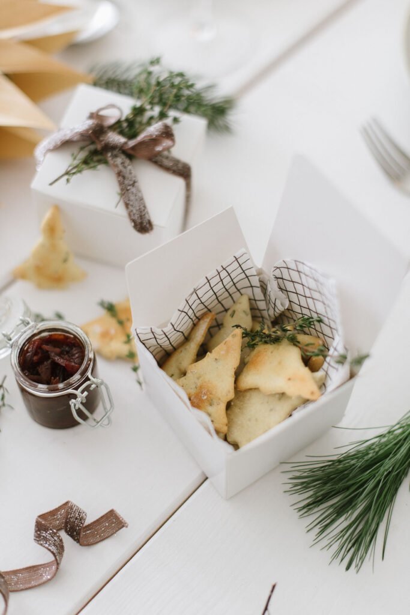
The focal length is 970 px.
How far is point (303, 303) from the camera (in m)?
0.53
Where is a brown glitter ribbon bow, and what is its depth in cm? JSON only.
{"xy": [119, 158], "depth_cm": 59.1}
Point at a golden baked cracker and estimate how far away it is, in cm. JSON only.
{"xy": [214, 381], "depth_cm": 52.0}
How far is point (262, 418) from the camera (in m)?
0.52
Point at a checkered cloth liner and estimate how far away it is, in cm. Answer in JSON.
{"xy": [265, 305], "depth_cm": 55.7}
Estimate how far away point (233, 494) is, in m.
0.55
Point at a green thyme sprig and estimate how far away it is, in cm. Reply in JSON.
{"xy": [149, 106], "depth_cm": 63.4}
